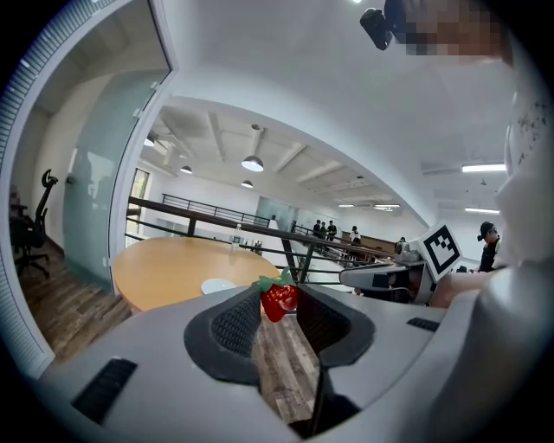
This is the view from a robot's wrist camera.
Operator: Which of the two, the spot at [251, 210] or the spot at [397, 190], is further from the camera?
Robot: the spot at [251, 210]
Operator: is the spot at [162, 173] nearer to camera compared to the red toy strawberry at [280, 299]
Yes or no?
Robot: no
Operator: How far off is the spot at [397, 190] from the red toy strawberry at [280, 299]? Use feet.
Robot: 9.8 feet
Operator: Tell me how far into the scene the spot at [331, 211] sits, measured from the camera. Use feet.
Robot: 25.2 feet
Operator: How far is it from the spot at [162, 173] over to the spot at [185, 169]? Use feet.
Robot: 4.7 feet
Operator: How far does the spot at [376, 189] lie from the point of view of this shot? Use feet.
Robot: 15.1 feet
